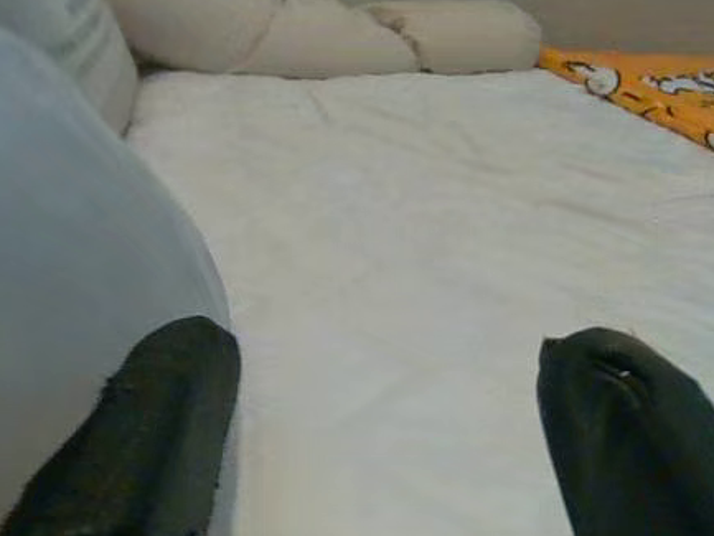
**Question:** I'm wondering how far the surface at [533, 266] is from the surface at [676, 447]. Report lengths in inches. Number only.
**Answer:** 19.9

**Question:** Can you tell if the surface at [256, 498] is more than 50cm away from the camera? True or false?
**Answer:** false

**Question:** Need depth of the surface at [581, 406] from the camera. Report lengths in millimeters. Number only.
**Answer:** 86

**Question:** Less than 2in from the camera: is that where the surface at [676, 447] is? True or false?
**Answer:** false

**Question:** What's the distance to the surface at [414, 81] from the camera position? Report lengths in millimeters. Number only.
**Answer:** 1044

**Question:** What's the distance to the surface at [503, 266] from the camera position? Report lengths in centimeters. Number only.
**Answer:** 55.4

